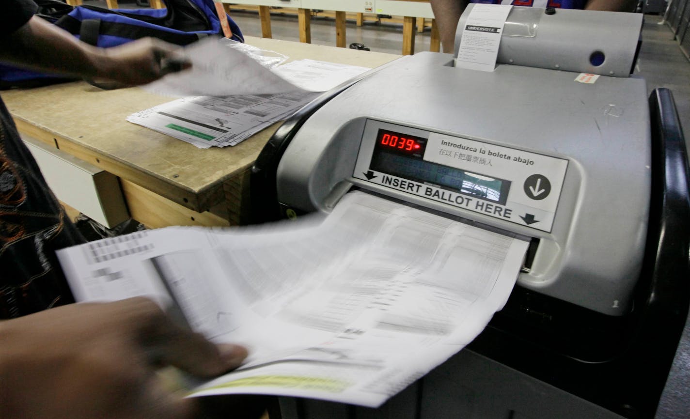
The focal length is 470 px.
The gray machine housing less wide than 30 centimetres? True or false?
false
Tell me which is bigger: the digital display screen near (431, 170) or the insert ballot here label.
the insert ballot here label
